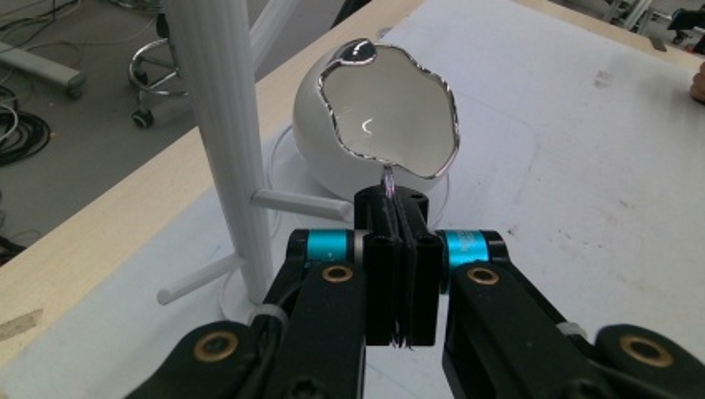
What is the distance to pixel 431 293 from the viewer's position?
0.082 m

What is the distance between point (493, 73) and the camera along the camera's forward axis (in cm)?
49.2

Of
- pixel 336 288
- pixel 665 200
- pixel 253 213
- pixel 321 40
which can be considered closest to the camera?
pixel 336 288

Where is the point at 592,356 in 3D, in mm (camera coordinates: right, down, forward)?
(38, 25, 57)

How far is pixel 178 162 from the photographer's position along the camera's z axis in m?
0.339

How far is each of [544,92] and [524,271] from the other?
293 mm

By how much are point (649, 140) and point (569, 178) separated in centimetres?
16.3

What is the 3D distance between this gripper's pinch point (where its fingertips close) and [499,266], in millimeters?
45

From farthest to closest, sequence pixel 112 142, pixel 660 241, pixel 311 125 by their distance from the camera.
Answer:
pixel 112 142 > pixel 660 241 > pixel 311 125

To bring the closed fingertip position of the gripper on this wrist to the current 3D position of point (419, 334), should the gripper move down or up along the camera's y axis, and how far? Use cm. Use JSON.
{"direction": "down", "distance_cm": 2.4}

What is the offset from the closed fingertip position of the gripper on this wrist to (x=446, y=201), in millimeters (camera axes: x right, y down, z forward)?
(79, -5, 228)

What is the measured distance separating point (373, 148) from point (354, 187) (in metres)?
0.078

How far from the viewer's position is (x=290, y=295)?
0.076m

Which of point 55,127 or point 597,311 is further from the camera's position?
point 55,127

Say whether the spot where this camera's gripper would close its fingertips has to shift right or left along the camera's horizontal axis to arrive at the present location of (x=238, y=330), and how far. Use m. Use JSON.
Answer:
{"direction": "left", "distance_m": 0.028}

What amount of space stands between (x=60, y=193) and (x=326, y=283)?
1.275 meters

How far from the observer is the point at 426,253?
8.0 cm

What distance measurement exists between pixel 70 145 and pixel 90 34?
0.648 m

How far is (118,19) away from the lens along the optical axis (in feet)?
5.156

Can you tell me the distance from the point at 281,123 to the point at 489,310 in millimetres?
361

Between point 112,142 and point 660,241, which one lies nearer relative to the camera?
point 660,241

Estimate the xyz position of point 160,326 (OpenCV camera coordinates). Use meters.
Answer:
(-0.129, 0.085, 0.241)

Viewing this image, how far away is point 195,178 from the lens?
13.01 inches

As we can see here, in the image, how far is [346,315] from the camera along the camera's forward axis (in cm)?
6.1

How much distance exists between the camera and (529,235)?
333mm

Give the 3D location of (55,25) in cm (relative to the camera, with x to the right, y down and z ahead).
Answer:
(-122.6, -71.8, 147.9)

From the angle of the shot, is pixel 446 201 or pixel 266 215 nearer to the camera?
pixel 266 215
